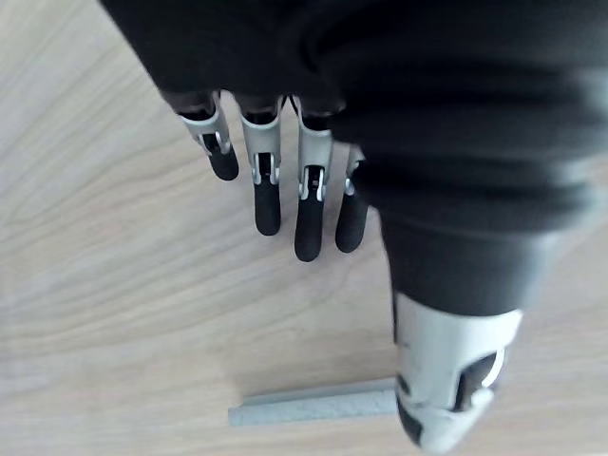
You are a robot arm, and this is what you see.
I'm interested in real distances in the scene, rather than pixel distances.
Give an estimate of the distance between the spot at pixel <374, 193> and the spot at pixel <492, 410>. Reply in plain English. Roughly 0.168 m in a straight line.
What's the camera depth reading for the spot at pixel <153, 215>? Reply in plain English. About 0.243 m.
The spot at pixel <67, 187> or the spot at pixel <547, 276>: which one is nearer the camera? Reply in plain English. The spot at pixel <547, 276>.
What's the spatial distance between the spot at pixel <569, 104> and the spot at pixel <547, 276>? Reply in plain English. Straight line: 0.146 m.
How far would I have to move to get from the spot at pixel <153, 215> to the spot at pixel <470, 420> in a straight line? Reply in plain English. The distance is about 0.252 m.
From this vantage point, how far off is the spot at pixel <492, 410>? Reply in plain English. The depth is 0.154 m.
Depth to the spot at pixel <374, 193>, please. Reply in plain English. It's roughly 0.055 m from the lens.
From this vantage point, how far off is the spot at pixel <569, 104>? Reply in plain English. Depth: 0.039 m.
